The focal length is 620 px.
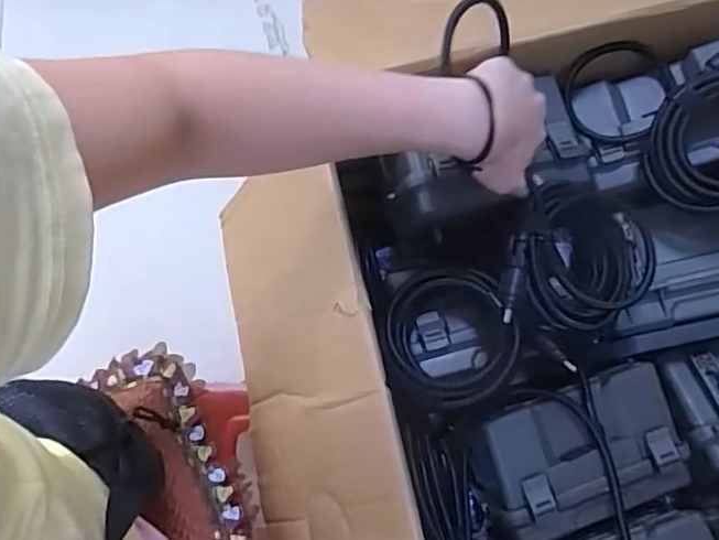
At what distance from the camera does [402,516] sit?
0.44 metres

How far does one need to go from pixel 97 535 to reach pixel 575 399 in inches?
14.78

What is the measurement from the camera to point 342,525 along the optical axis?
487 mm

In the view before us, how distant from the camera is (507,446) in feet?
1.66

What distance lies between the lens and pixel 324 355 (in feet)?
1.64

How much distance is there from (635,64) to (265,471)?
51.2 centimetres

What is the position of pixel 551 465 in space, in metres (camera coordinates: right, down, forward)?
(0.156, 0.159, 0.506)

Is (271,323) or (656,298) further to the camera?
(271,323)

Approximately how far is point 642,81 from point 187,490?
1.808 feet

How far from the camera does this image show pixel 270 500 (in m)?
0.57

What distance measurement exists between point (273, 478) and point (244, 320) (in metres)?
0.16

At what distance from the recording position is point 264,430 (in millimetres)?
584

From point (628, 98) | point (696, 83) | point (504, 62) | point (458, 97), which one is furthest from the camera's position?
point (628, 98)

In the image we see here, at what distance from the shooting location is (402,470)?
0.44 meters

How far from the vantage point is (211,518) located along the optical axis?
0.53 m

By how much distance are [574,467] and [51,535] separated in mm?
383

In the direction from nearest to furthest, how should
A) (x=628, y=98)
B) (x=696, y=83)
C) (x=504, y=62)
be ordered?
(x=504, y=62)
(x=696, y=83)
(x=628, y=98)

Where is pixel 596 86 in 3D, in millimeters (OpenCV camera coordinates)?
(222, -172, 583)

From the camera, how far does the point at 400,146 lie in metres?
0.39

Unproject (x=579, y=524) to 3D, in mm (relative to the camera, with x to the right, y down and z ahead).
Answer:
(181, 208, 508)

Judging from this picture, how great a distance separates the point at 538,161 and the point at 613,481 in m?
0.27

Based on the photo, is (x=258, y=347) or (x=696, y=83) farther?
(x=258, y=347)

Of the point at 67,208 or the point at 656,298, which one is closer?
the point at 67,208
